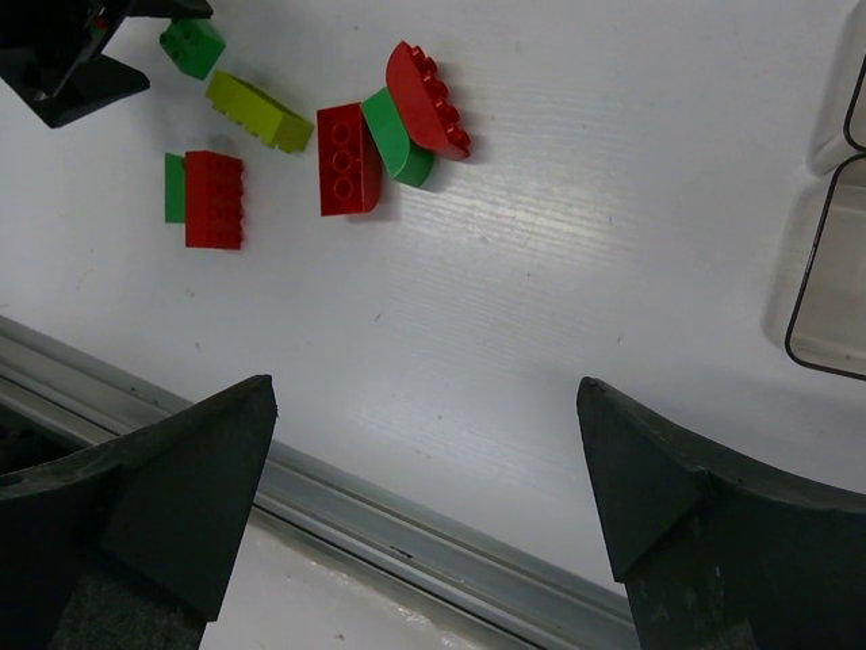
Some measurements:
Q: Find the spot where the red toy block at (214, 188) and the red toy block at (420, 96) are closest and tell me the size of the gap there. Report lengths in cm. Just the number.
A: 13
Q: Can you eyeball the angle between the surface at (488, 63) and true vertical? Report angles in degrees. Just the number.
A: 90
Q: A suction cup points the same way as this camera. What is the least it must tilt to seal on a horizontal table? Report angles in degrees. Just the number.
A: 25
